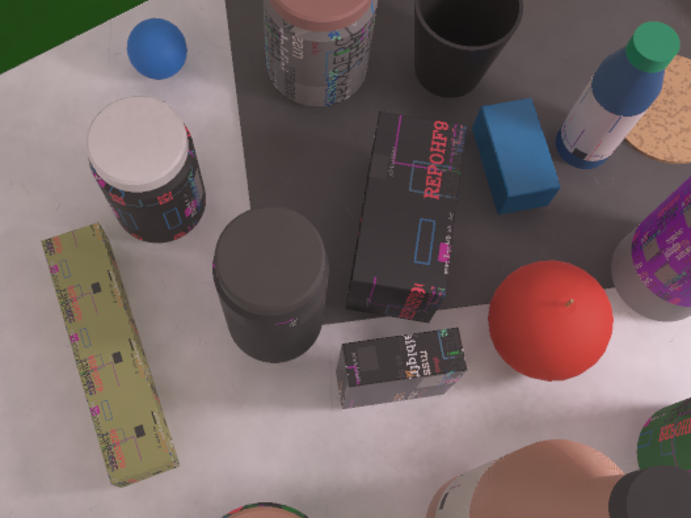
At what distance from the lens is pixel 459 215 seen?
0.637 metres

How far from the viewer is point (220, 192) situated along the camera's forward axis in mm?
635

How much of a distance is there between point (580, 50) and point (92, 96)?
405mm

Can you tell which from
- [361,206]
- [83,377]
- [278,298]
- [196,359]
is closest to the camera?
[278,298]

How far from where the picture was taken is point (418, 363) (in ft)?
1.670

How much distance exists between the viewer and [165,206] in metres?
0.555

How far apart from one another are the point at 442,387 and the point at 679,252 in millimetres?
176

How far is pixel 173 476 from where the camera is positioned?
0.561m

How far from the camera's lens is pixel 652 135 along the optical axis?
0.666 metres

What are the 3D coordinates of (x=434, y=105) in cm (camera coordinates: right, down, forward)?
(7.2, -12.5, 66.8)

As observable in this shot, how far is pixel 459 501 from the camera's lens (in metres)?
0.454

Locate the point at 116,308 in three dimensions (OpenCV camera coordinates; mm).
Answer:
(-160, 35, 562)

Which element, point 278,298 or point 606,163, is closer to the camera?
point 278,298

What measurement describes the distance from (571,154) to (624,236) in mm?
76

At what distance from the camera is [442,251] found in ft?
1.812

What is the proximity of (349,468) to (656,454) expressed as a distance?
0.679 feet

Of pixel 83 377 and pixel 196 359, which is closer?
pixel 83 377
